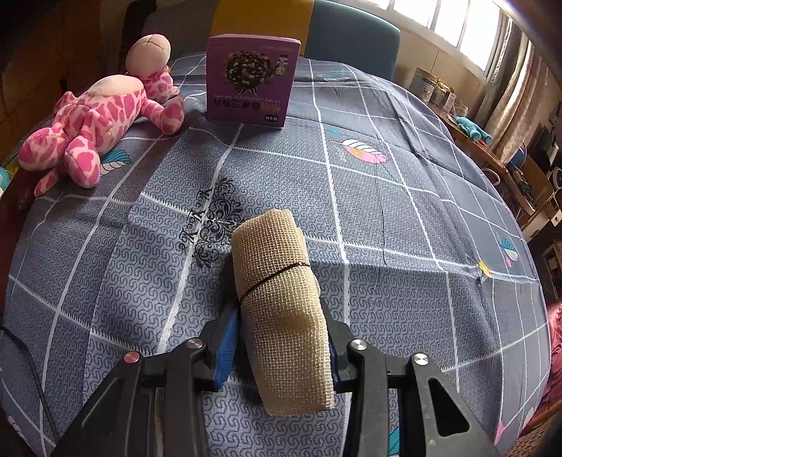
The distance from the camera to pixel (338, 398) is 95 mm.
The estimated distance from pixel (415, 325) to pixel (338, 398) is 77 mm.
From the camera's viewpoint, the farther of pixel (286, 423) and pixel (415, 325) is pixel (415, 325).
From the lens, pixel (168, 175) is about 155 mm away.
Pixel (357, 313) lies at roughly 127 mm from the camera.
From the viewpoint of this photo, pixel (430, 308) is 133 mm away.
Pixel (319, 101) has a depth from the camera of 346 mm.
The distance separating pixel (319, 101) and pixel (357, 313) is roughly 391 mm.
